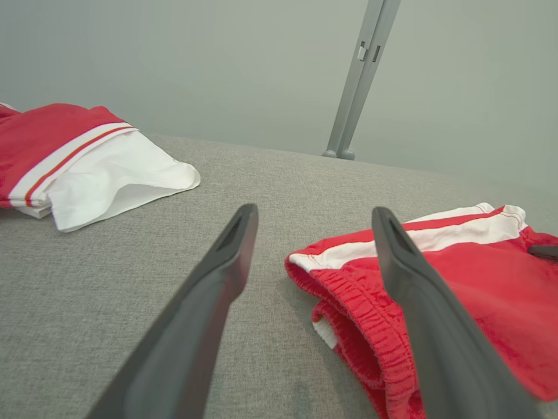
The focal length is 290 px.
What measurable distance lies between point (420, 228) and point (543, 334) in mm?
132

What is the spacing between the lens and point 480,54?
59.7 centimetres

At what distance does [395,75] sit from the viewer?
0.618 metres

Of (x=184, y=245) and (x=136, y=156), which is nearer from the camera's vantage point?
(x=184, y=245)

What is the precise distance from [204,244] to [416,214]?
228 mm

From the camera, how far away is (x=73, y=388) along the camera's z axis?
0.463ft

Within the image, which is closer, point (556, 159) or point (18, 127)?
point (18, 127)

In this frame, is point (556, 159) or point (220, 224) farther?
point (556, 159)

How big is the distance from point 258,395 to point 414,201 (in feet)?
0.891

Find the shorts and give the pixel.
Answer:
[483,291]

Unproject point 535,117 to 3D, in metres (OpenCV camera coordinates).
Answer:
(0.719, -0.257, 0.710)

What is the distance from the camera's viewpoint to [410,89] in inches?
25.20

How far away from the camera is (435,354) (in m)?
0.058

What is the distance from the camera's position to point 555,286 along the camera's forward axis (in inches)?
9.07

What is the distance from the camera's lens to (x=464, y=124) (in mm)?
708

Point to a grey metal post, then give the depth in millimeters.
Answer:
(358,75), 608 millimeters

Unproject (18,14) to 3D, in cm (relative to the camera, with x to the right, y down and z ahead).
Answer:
(-46.5, -34.7, 49.8)

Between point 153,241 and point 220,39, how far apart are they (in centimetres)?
48.5

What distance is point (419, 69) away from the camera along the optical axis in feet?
2.010
